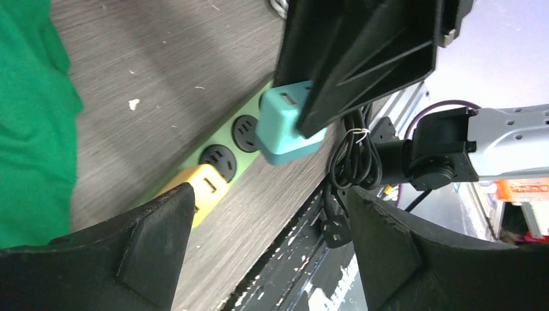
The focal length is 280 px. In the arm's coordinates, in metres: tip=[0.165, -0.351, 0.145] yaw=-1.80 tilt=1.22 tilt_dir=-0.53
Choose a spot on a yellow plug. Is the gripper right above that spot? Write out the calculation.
Yellow plug: pixel (201, 175)
Spot straight below the gripper: (220, 198)
Gap right in the picture ≈ -0.016 m
Gap up in the picture ≈ 0.014 m
Picture right, in the arm's axes = (cos(yaw), sin(yaw)) = (cos(-1.80), sin(-1.80)) = (-0.227, -0.974)
Picture up, in the arm's axes = (-sin(yaw), cos(yaw)) = (0.974, -0.227)
Move = gap right × picture right + gap up × picture up = -0.016 × (-0.227, -0.974) + 0.014 × (0.974, -0.227) = (0.017, 0.012) m
Goal = tip + move = (0.165, -0.351) + (0.017, 0.012) = (0.182, -0.339) m
Length of the move = √(0.017² + 0.012²) = 0.021 m
Lined up (within 0.02 m)? 0.021 ≥ 0.02, so no
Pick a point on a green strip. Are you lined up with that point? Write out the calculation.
Green strip: pixel (218, 137)
Spot straight below the gripper: (220, 198)
Gap right in the picture ≈ 0.018 m
Gap up in the picture ≈ 0.058 m
Picture right, in the arm's axes = (cos(yaw), sin(yaw)) = (cos(-1.80), sin(-1.80)) = (-0.227, -0.974)
Picture up, in the arm's axes = (-sin(yaw), cos(yaw)) = (0.974, -0.227)
Move = gap right × picture right + gap up × picture up = 0.018 × (-0.227, -0.974) + 0.058 × (0.974, -0.227) = (0.052, -0.031) m
Goal = tip + move = (0.165, -0.351) + (0.052, -0.031) = (0.217, -0.382) m
Length of the move = √(0.052² + (-0.031)²) = 0.061 m
Lined up (within 0.02 m)? 0.061 ≥ 0.02, so no
